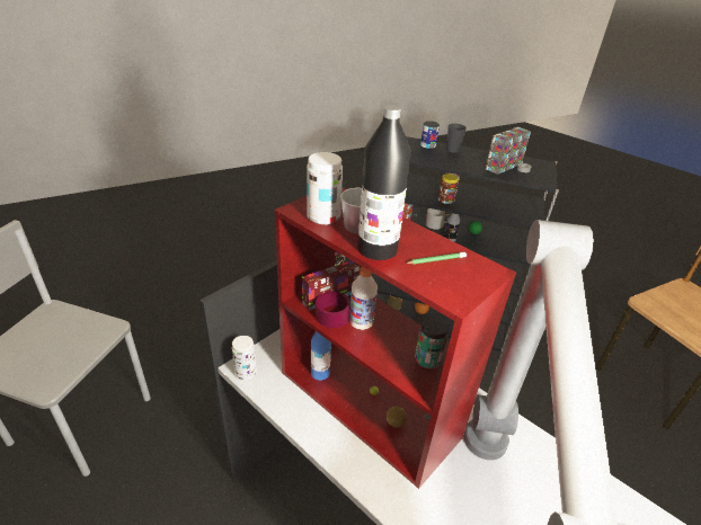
distance between the ball at x=396, y=416 and the jar at x=324, y=187 (m): 0.68
estimated depth of the ball at x=396, y=416 (m): 1.34
3D distance between the box at x=329, y=282 and the spot at x=296, y=365 (m): 0.38
depth excess of the spot at x=172, y=428 over the spot at x=296, y=365 (m): 0.56
camera range to the box at x=329, y=282 (m): 1.30
d(the spot at x=320, y=368, the spot at x=520, y=433) (m): 0.60
nearer item, the spot at x=419, y=310 vs the jar at x=324, y=187: jar at x=324, y=187
front-most of the spot at x=161, y=522, the spot at x=433, y=471: spot at x=433, y=471
